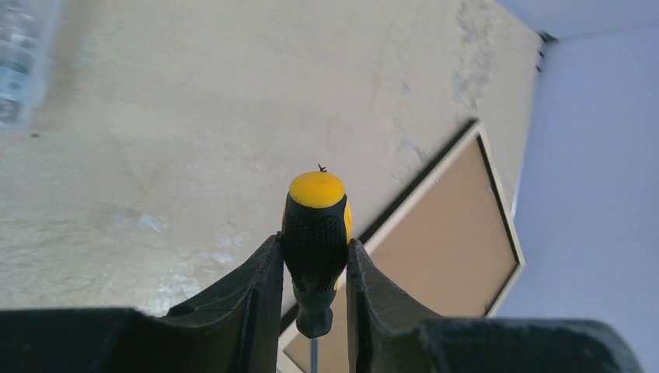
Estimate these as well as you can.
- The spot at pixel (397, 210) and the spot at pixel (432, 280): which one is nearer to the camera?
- the spot at pixel (397, 210)
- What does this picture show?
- A dark gripper holds a black-and-yellow screwdriver over a pale, worn surface, with a light-edged tan panel on the right and part of a clear container at the upper left.
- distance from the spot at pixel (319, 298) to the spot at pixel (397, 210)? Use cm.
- 29.6 centimeters
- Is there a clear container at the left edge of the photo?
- Yes, at the upper left.
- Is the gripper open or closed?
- The gripper is closed around an object.
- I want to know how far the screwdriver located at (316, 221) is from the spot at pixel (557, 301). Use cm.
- 69.1 centimeters
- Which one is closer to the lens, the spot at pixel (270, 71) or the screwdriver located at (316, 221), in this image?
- the screwdriver located at (316, 221)
